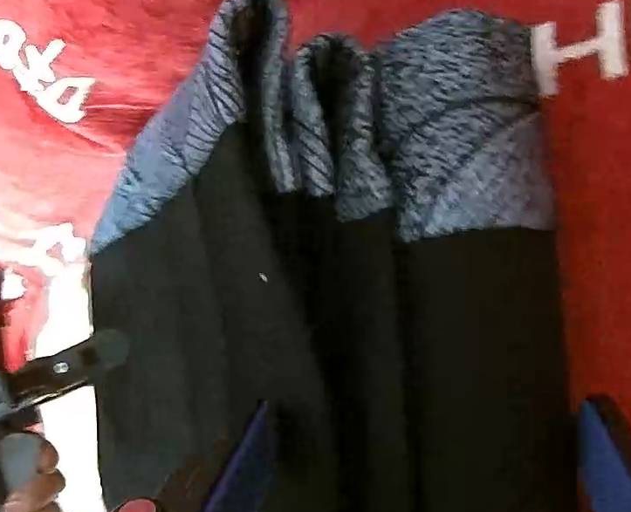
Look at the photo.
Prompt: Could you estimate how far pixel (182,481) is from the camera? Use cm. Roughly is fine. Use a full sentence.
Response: Looking through the camera, pixel (182,481) is about 9 cm away.

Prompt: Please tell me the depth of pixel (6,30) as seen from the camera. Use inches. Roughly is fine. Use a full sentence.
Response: The distance from the camera to pixel (6,30) is 10 in.

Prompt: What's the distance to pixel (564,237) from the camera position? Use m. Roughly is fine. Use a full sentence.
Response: Pixel (564,237) has a depth from the camera of 0.12 m.

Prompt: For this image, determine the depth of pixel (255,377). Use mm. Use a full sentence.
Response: The distance from the camera to pixel (255,377) is 130 mm.

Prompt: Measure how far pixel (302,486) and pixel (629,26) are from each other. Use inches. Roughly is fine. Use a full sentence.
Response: The 3D distance between pixel (302,486) and pixel (629,26) comes to 5 in.

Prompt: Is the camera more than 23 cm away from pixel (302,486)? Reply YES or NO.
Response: NO

